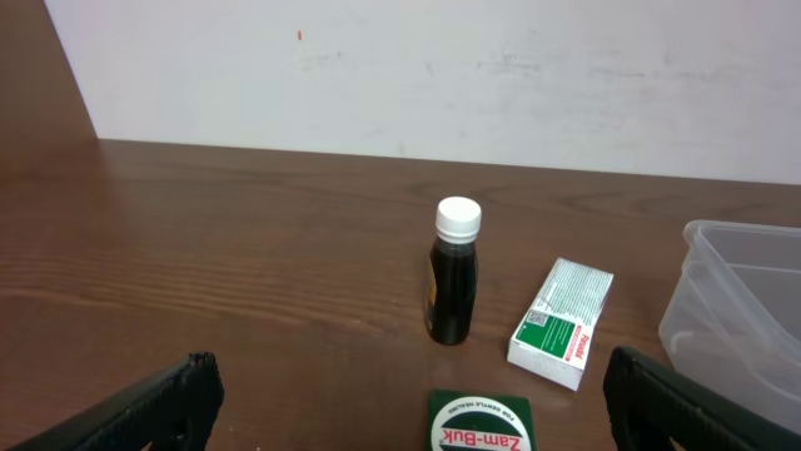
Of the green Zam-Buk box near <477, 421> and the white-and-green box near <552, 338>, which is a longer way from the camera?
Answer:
The white-and-green box.
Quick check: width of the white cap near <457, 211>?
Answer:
2.8 centimeters wide.
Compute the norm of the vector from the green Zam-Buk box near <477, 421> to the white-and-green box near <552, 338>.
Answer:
Estimated: 8.7 centimeters.
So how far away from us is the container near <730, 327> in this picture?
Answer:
Looks like 25.8 centimeters.
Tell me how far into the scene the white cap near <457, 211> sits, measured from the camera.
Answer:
Estimated at 26.6 centimeters.
